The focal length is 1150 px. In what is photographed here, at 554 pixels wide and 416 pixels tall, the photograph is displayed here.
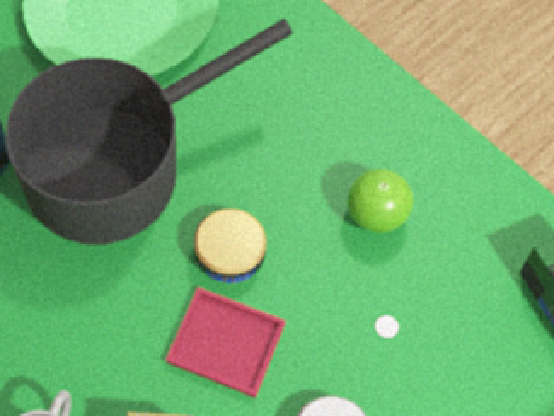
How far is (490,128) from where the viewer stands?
2.454m

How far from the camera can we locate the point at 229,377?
51.59 inches

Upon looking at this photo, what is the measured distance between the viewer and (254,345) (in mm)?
1329

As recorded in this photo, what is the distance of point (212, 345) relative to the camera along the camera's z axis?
132.7 cm

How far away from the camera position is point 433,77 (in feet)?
8.221

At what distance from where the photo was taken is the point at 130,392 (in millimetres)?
1299

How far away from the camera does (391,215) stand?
1353 millimetres

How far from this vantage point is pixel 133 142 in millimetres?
1441

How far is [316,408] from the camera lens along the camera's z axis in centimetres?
126.7
